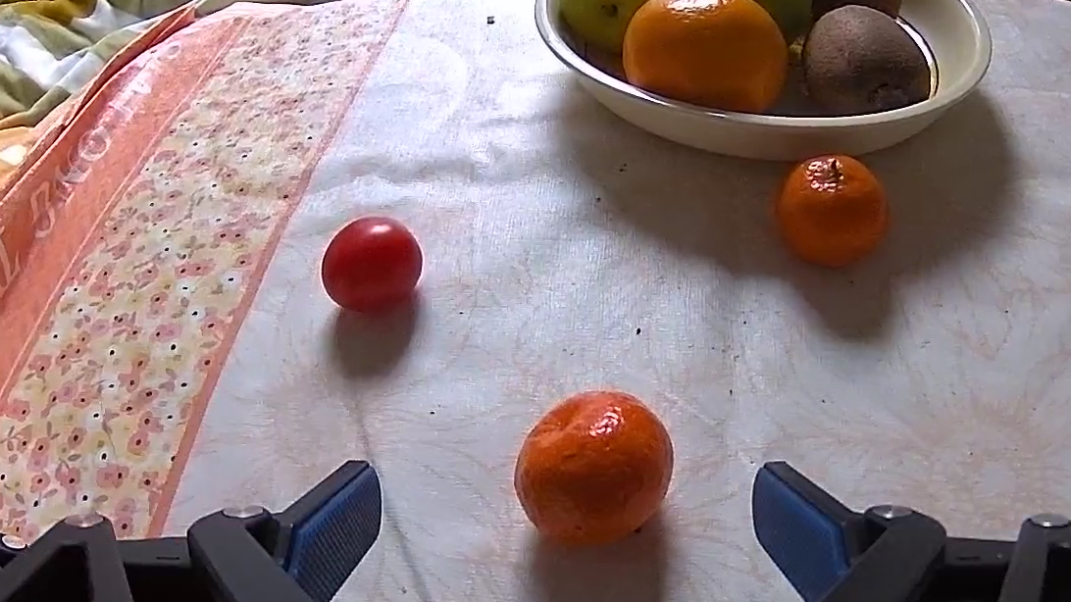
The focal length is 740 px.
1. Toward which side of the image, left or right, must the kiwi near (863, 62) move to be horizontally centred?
Left.
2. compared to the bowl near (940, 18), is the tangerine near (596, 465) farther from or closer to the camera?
Closer.
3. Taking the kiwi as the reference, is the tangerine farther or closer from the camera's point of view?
Closer.
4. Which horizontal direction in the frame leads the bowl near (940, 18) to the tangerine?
Left.
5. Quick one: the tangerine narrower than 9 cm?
Yes.
